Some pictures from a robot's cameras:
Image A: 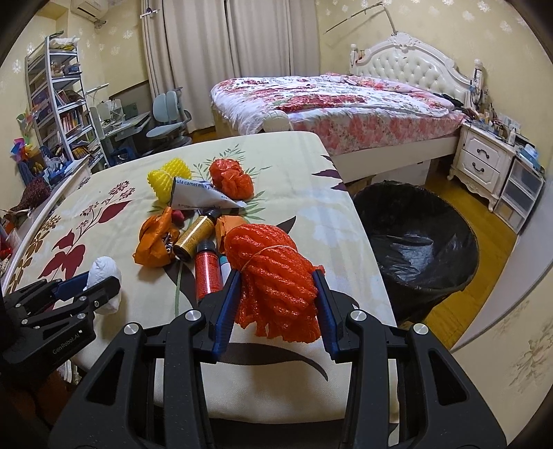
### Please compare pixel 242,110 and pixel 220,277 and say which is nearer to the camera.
pixel 220,277

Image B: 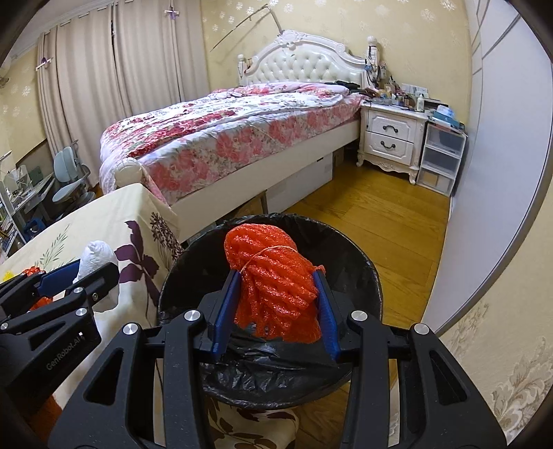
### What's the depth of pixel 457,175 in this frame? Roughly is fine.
~47 inches

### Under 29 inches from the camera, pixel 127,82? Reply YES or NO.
NO

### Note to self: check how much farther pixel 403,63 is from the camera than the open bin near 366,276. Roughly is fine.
~39 inches

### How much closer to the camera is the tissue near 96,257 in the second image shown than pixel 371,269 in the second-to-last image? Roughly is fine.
3 inches

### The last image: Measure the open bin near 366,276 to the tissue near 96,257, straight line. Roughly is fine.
~11 inches

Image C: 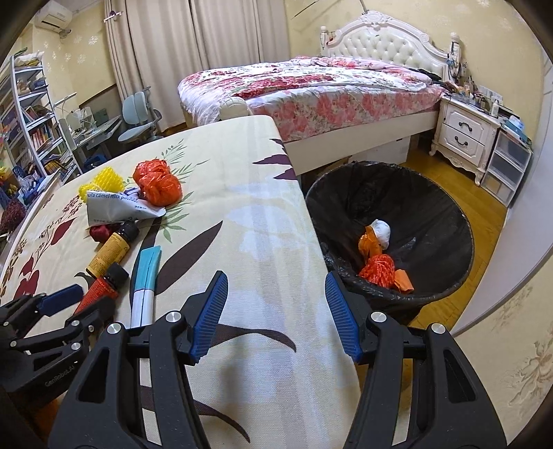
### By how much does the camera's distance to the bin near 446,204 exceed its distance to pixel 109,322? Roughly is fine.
~6 inches

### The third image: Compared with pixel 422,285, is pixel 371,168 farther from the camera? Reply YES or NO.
YES

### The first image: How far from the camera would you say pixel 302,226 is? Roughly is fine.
~10 inches

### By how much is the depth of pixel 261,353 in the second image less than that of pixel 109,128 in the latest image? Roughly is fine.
50 inches

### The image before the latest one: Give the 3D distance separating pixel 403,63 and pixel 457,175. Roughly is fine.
~43 inches

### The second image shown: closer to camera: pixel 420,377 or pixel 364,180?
pixel 420,377

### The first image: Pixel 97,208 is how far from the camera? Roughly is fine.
~13 inches

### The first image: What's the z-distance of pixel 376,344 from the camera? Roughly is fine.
~2 inches

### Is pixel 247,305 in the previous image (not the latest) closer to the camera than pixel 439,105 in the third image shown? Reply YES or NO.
YES

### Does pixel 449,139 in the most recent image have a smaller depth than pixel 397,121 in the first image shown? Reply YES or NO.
NO

